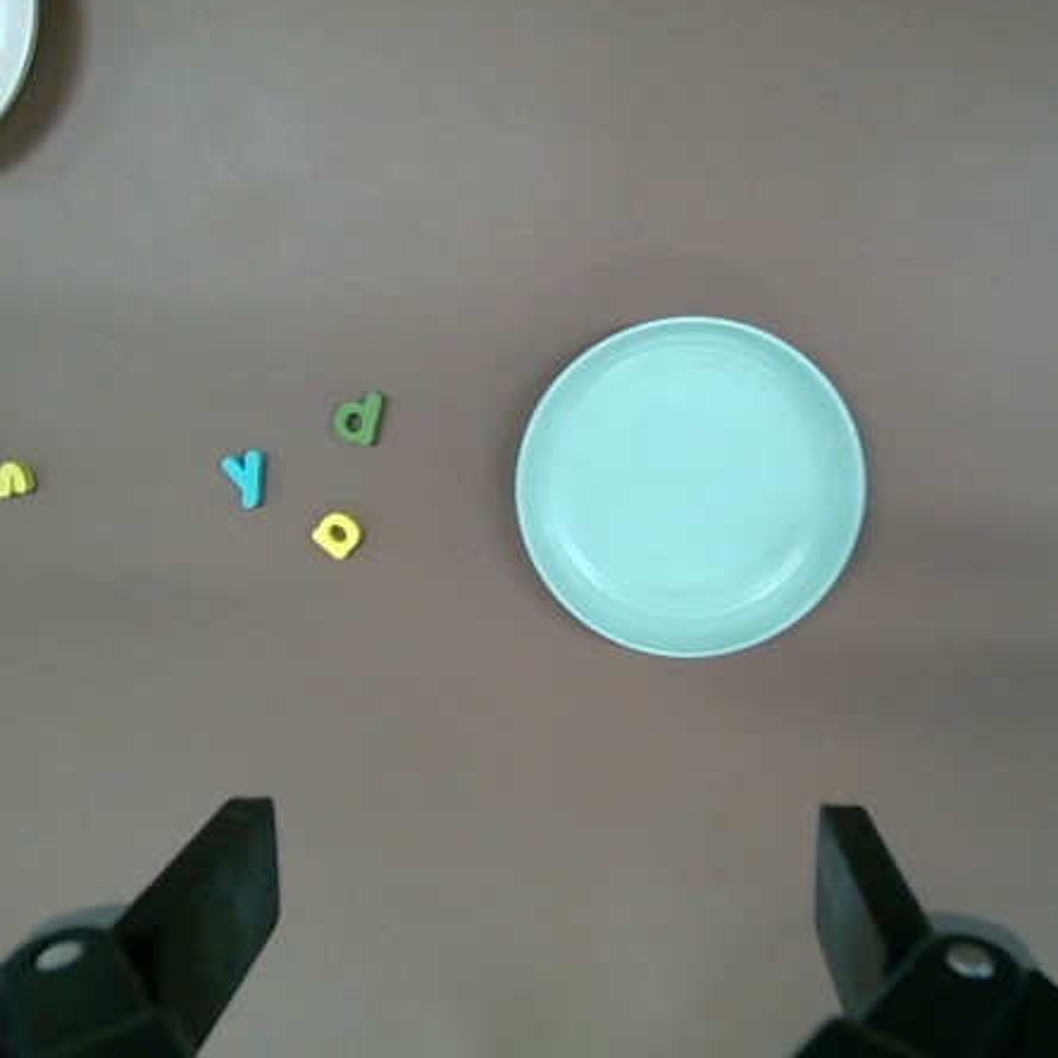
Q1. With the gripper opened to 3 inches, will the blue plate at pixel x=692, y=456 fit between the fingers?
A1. no

